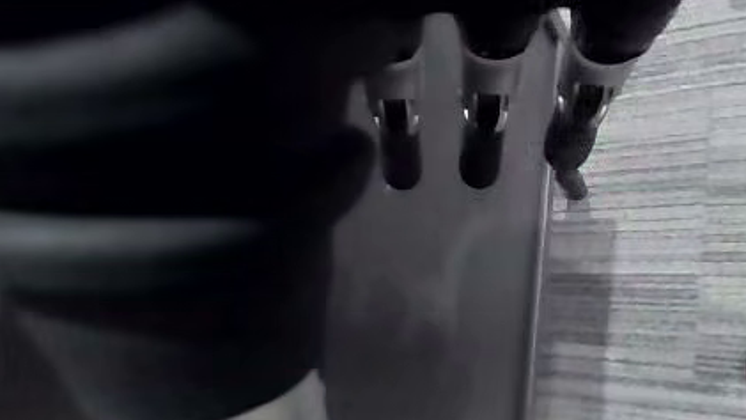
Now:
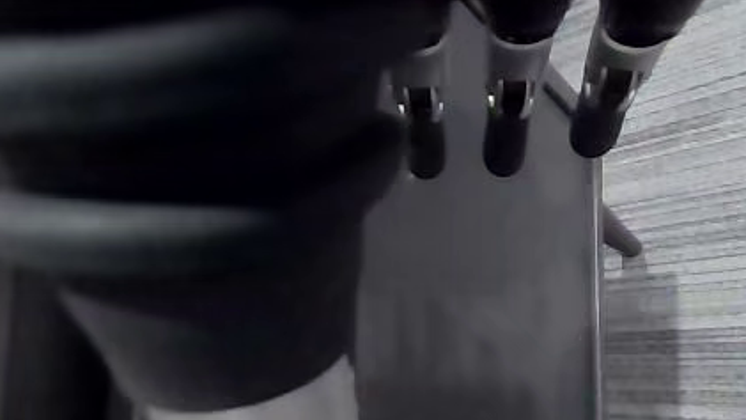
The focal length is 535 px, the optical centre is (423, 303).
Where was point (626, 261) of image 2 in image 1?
[571, 204]
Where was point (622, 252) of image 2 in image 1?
[569, 194]
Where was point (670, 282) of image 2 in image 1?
[611, 228]
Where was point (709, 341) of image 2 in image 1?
[640, 286]
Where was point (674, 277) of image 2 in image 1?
[614, 223]
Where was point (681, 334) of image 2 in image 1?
[615, 278]
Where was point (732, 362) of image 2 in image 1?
[659, 307]
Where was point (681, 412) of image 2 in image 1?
[606, 353]
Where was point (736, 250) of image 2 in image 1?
[674, 201]
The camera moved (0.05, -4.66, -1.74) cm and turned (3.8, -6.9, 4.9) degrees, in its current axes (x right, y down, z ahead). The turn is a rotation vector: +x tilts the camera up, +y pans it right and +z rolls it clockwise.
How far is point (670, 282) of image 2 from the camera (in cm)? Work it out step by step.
Same point in image 1: (611, 228)
Lens distortion: small
With the camera's turn undone = (611, 228) rotated by (-3.8, 6.9, -4.9) degrees = (679, 242)
Disparity in y = 242 − 282 = -40 px
Pixels from centre = 242 − 303 = -61 px
Depth = (focal length × move down − pixels from centre × move ahead) / disparity = (535 × (-4.66) − (-61) × (-1.74)) / (-40) = (-2493.1 − 106.14) / (-40) = -2599.24 / (-40) = 65.0 cm
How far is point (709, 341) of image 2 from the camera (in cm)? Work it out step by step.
Same point in image 1: (640, 286)
Lens distortion: small
With the camera's turn undone = (640, 286) rotated by (-3.8, 6.9, -4.9) degrees = (718, 299)
Disparity in y = 299 − 341 = -42 px
Pixels from centre = 299 − 303 = -4 px
Depth = (focal length × move down − pixels from centre × move ahead) / disparity = (535 × (-4.66) − (-4) × (-1.74)) / (-42) = (-2493.1 − 6.96) / (-42) = -2500.06 / (-42) = 59.5 cm
